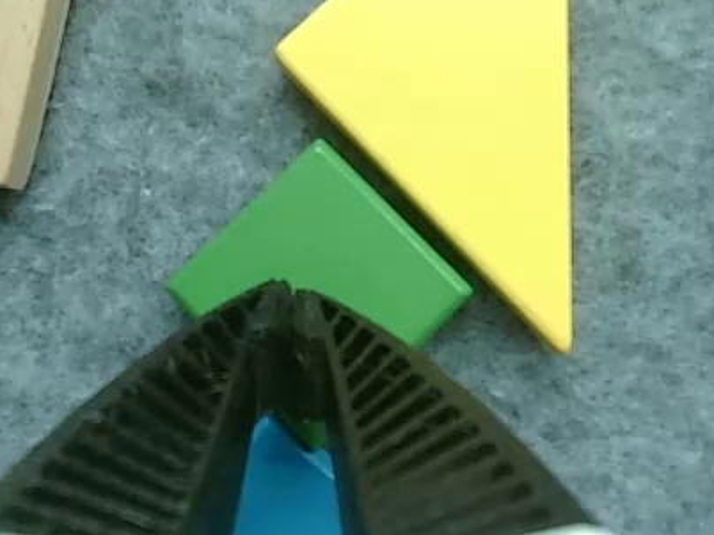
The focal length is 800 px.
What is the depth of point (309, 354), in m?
0.110
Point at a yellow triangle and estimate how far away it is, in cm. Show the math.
Pixel: (437, 55)
Edges: (294, 75), (567, 71)
Size in the image = sqrt((567 - 294)**2 + (75 - 71)**2) = 273 px
Physical size ~ 4.5 cm
Distance from the camera = focal length * physical size / size in the image = 800 * 4.5 / 273 = 13.2 cm
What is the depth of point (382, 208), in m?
0.129
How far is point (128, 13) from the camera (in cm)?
14.6
